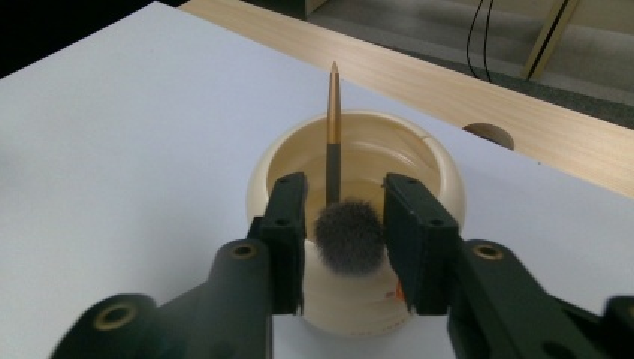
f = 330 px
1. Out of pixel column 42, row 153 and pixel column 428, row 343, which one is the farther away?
pixel column 42, row 153
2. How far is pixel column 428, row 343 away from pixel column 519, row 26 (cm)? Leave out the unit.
169.7
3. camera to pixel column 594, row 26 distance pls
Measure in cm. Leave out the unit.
107.1
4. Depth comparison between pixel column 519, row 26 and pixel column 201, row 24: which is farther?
pixel column 519, row 26
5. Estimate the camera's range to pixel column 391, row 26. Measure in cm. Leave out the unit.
166.0
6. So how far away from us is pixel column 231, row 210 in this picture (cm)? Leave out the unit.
26.3
